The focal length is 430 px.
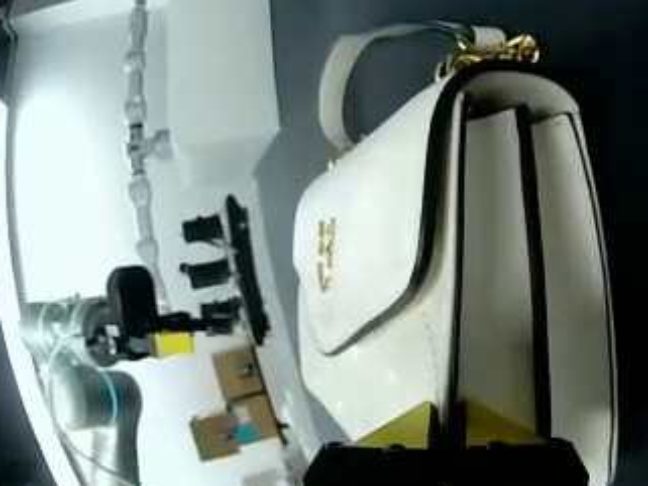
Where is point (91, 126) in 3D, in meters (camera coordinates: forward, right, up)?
(2.412, -1.552, 0.716)

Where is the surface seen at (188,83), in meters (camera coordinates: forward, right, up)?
(0.507, -0.184, 0.198)

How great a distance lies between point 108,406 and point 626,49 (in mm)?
732

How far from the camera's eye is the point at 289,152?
0.509 metres

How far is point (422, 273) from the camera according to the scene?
110 millimetres

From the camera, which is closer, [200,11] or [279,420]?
[200,11]

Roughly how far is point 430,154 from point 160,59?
3.232m

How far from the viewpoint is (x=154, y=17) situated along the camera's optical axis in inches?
108.62

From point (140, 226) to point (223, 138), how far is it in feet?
5.502

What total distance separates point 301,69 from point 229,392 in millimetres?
2536

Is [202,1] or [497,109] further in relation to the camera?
[202,1]

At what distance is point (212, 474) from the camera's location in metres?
2.702

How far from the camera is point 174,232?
2.466m

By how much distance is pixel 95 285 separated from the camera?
231.5 cm

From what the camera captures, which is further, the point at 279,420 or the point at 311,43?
the point at 279,420

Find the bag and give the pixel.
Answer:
(463, 247)

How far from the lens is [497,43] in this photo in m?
0.139

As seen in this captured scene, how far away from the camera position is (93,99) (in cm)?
244.0
